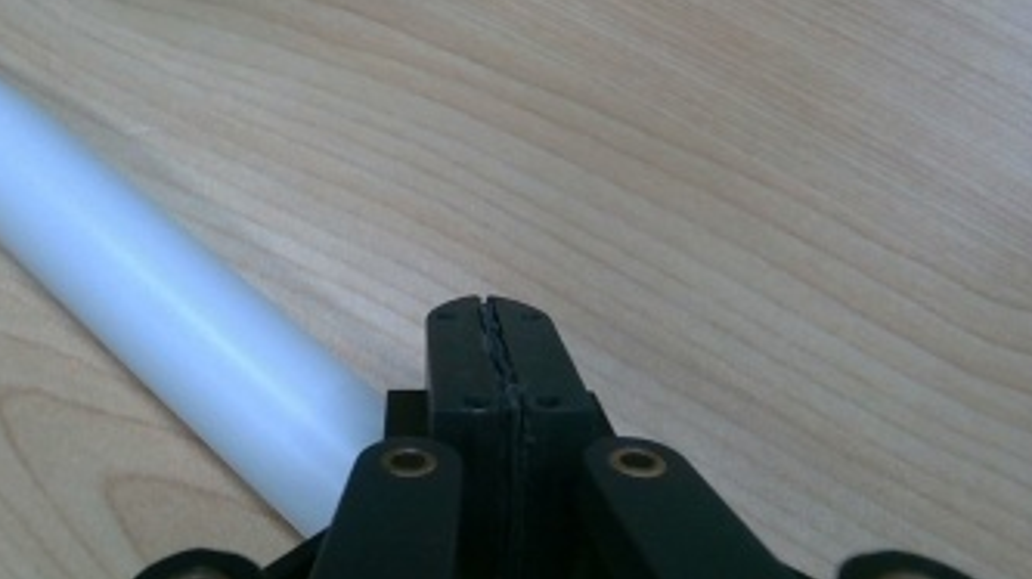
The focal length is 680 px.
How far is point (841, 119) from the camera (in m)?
0.158
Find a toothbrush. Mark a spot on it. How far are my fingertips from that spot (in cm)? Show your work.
Where the fingertips would meet: pixel (479, 348), depth ≈ 11.2 cm
Toothbrush: pixel (110, 270), depth ≈ 12.5 cm
Forward = object depth − fingertip depth = 12.5 − 11.2 = 1.3 cm
Right of the fingertips ≈ -6.8 cm
Down from the fingertips ≈ -1.4 cm
Straight-line distance = √(forward² + right² + down²) = √(1.3² + (-6.8)² + (-1.4)²) = 7.1 cm
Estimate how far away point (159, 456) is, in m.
0.124
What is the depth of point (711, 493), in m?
0.065
